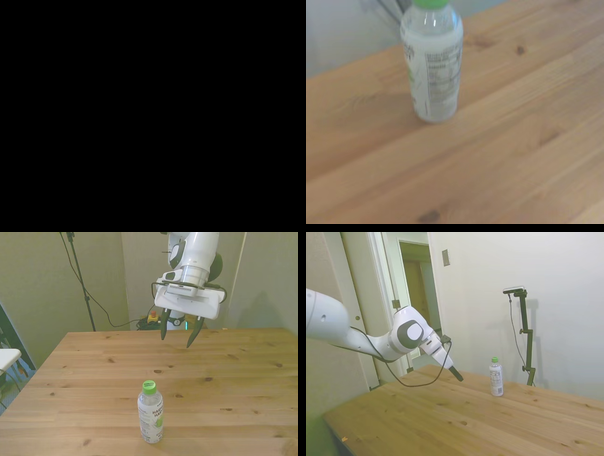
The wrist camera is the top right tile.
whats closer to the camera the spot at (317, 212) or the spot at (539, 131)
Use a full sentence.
Depth-wise, of the spot at (317, 212) and the spot at (539, 131), the nearer is the spot at (317, 212).

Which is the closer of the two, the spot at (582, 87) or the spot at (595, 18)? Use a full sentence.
Of the spot at (582, 87) and the spot at (595, 18), the lower depth value goes to the spot at (582, 87).

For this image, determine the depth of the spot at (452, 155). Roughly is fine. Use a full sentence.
The spot at (452, 155) has a depth from the camera of 36 centimetres.

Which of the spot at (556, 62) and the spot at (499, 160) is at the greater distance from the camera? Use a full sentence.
Of the spot at (556, 62) and the spot at (499, 160), the camera is farther from the spot at (556, 62).

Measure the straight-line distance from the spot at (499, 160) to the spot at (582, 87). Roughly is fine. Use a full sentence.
Taking depth into account, the spot at (499, 160) and the spot at (582, 87) are 18 centimetres apart.

